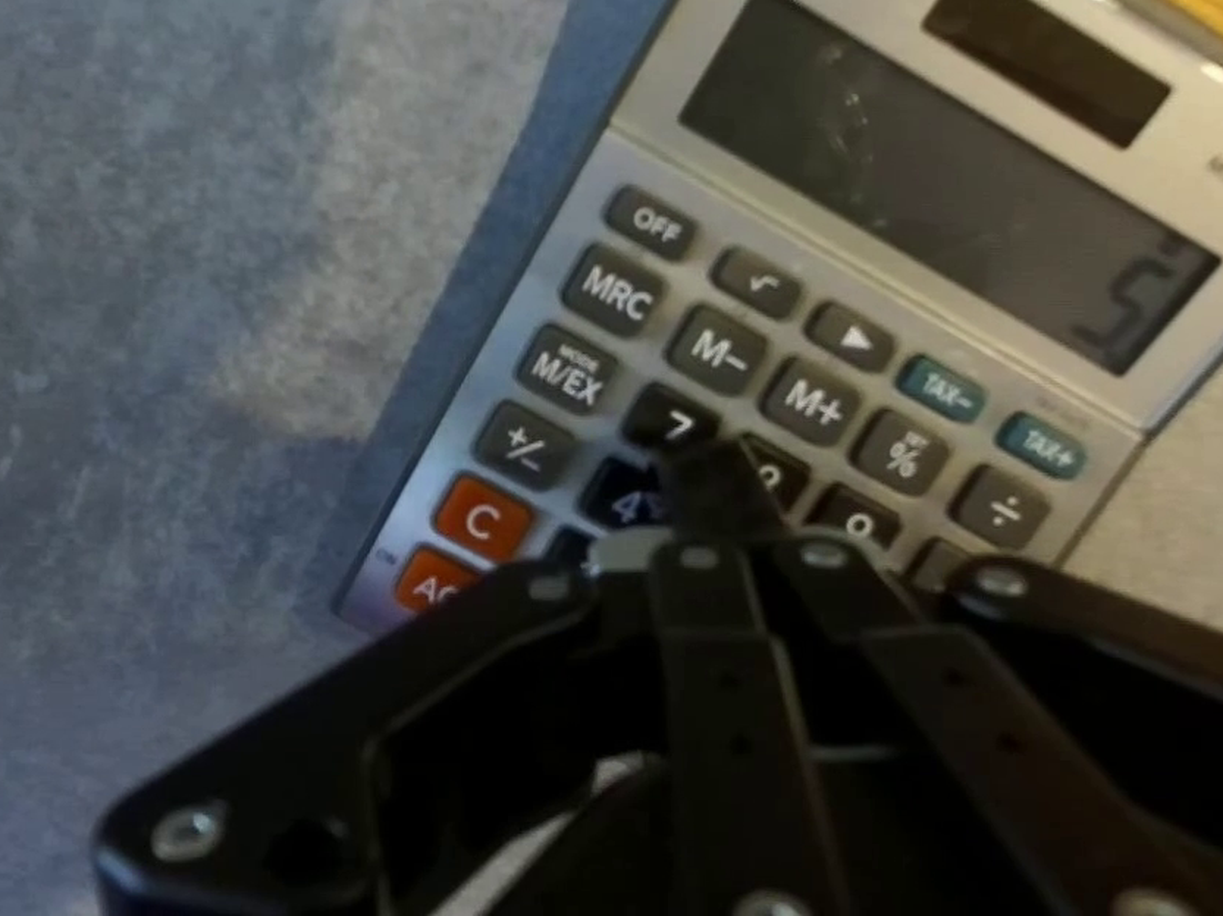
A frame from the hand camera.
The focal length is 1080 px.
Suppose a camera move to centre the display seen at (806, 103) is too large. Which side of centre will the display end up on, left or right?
left
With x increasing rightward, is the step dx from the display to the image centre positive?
no
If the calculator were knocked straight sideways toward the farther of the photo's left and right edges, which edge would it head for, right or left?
left
